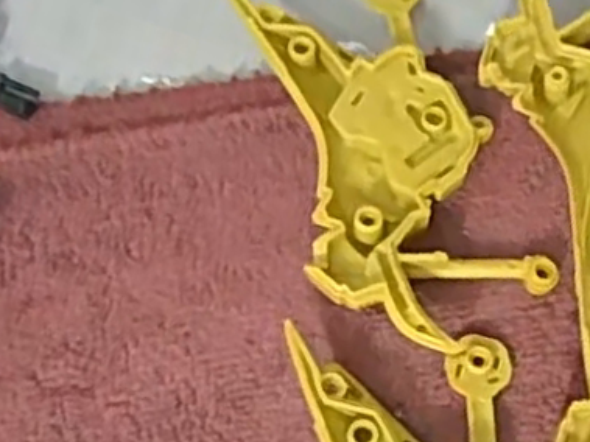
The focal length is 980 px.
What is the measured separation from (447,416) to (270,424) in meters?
0.039

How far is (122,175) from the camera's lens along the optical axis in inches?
9.63

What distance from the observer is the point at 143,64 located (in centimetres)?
26.0

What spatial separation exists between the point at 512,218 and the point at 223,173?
0.071 metres

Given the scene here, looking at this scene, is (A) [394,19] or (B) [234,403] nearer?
(B) [234,403]

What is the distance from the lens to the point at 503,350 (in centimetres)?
21.4

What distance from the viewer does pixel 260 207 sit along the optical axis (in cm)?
23.7

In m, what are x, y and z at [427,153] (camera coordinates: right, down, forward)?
(0.031, -0.016, 0.228)

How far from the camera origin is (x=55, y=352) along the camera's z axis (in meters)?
0.230

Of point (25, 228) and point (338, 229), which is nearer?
point (338, 229)

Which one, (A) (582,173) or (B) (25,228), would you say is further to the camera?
(B) (25,228)

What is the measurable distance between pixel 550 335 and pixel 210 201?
0.086 meters

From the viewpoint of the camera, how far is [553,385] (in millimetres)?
212

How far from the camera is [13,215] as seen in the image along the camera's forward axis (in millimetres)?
244

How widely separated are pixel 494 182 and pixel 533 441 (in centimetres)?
6.2

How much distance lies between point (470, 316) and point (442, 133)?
4.4 cm

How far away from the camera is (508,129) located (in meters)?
0.235

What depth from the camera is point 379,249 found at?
0.218 meters

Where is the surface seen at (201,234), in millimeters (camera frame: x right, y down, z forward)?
(-22, 3, 236)

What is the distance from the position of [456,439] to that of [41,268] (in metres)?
0.105

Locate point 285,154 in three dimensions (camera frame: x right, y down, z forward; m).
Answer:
(-0.002, -0.016, 0.240)
